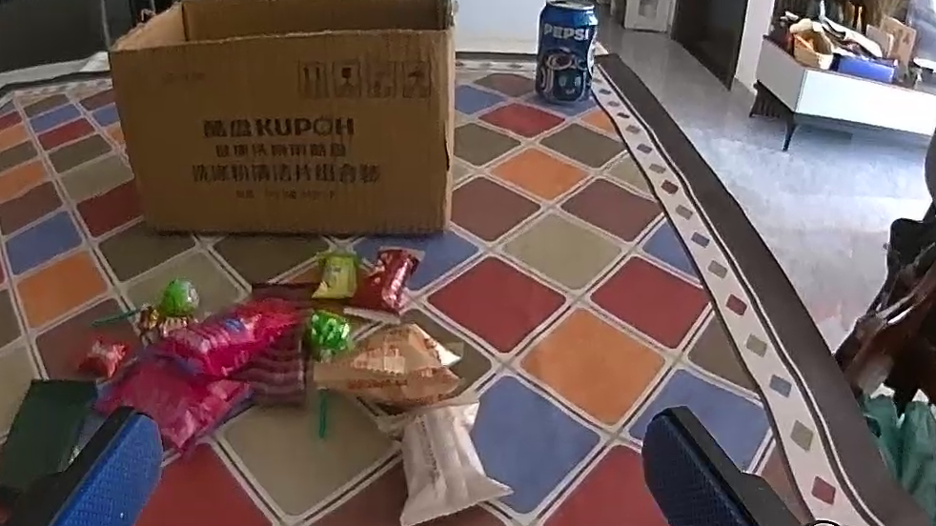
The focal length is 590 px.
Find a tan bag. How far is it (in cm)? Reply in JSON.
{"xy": [390, 366], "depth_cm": 26.8}
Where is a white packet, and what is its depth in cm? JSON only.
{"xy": [442, 461], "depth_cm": 24.5}
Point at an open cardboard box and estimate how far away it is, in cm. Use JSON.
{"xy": [290, 123], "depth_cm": 37.1}
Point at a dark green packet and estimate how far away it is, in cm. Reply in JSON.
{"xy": [44, 428], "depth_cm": 27.4}
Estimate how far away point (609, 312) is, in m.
0.356
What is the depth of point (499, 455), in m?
0.274
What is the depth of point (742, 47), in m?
2.504
